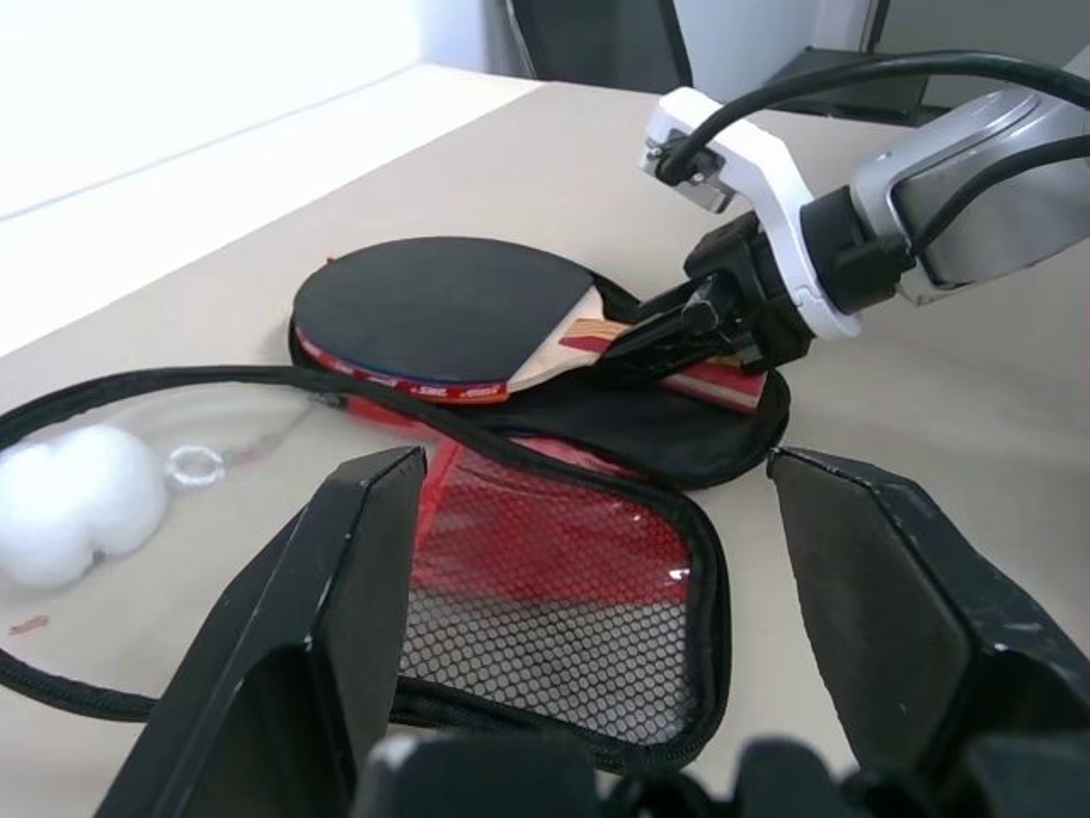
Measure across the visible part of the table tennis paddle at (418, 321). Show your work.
Actual span ≈ 15.4 cm
Edge pixels: (293, 321), (608, 321)
Span in pixels = 608 - 293 = 315 px
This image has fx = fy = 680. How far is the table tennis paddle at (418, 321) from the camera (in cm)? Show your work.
Depth = focal length × actual span / span in pixels = 680 × 15.4 / 315 = 33.2 cm
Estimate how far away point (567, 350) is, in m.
0.318
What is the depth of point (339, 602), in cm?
6.4
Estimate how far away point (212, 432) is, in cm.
29.7
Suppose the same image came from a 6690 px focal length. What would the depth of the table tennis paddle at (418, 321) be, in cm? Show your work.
Depth = focal length × actual span / span in pixels = 6690 × 15.4 / 315 = 327.1 cm
